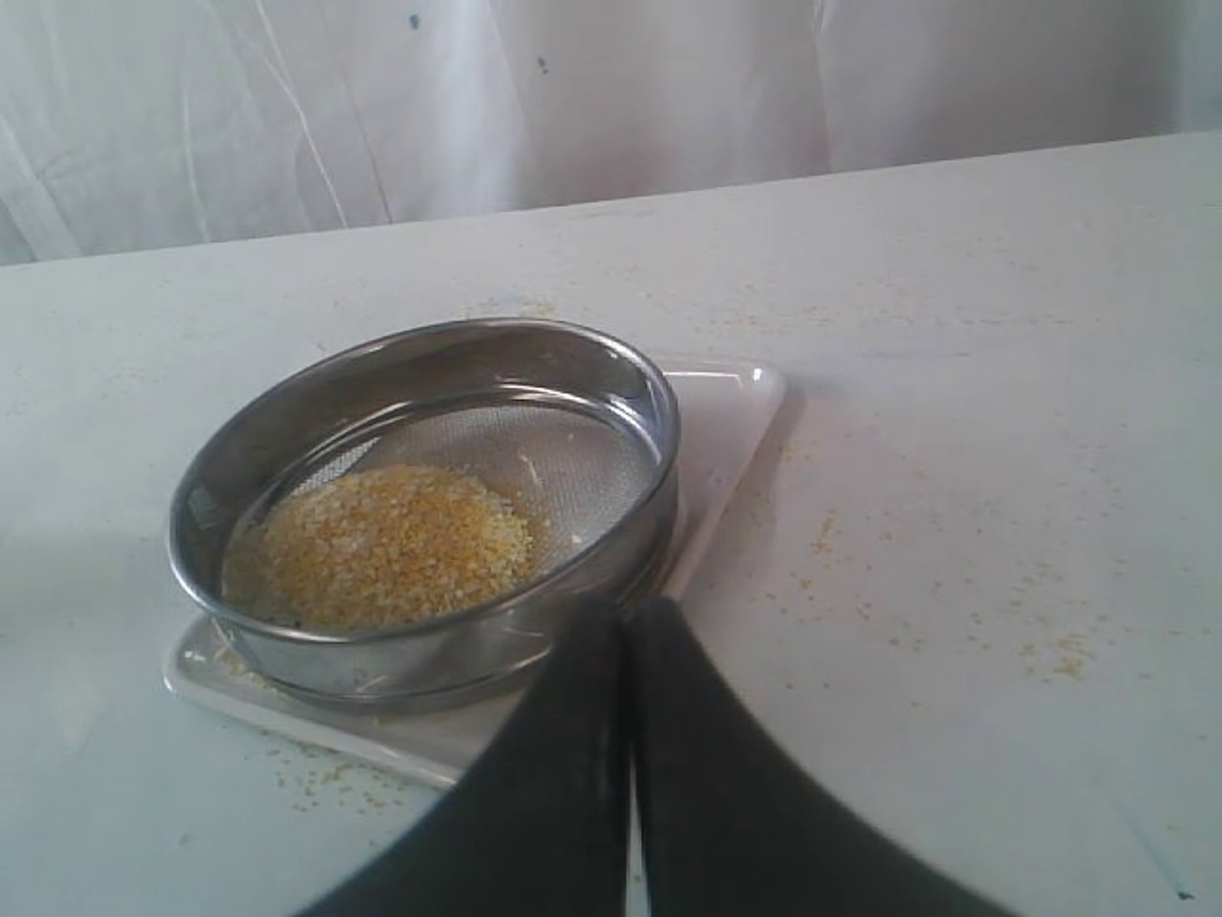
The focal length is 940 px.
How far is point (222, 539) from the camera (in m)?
0.402
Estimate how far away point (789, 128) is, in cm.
73.7
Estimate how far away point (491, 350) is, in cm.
46.6
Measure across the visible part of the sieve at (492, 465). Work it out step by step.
Physical size ≈ 19.7 cm
Edges: (234, 649), (645, 357)
Size in the image = √((645 - 234)² + (649 - 357)²) = 504 px
